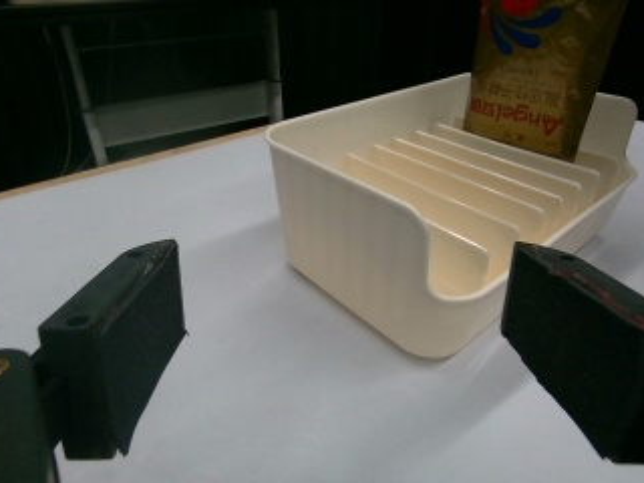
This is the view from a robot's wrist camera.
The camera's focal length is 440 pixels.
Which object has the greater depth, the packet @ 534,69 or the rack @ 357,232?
the packet
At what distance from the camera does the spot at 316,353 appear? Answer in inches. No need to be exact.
9 in
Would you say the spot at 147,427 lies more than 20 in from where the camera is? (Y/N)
N
